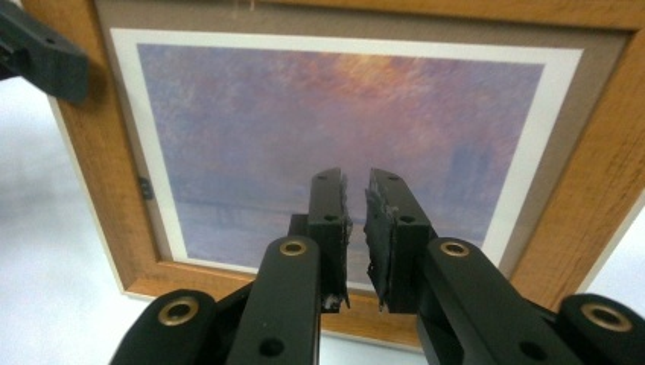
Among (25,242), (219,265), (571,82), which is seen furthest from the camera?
(25,242)

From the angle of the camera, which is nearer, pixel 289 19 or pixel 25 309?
pixel 289 19

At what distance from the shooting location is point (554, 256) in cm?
14.0

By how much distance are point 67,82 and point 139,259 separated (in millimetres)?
113

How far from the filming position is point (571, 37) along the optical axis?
111 millimetres

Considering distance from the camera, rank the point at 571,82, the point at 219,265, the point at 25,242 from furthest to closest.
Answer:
the point at 25,242 → the point at 219,265 → the point at 571,82

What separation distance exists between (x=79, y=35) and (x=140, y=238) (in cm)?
10.9

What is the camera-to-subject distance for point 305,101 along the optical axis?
0.138 meters

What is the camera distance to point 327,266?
3.13 inches

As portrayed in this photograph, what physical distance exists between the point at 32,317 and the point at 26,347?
0.019 meters

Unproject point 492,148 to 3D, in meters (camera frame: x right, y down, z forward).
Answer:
(0.061, -0.012, 0.118)

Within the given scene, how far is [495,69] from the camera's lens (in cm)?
11.9

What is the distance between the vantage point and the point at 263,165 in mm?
157

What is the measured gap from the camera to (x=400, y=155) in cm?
12.6

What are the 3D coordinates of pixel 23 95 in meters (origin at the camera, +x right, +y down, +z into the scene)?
(-0.328, -0.096, 0.361)

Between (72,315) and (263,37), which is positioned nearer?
(263,37)

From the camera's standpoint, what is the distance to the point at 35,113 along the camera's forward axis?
34.1 centimetres

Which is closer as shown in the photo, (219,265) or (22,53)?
(22,53)

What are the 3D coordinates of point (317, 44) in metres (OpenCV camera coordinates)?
(-0.002, -0.052, 0.126)

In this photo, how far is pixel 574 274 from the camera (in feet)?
0.472

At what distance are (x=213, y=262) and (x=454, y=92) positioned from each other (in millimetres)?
159

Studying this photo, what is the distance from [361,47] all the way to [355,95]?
0.018 m

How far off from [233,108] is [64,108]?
0.081 meters
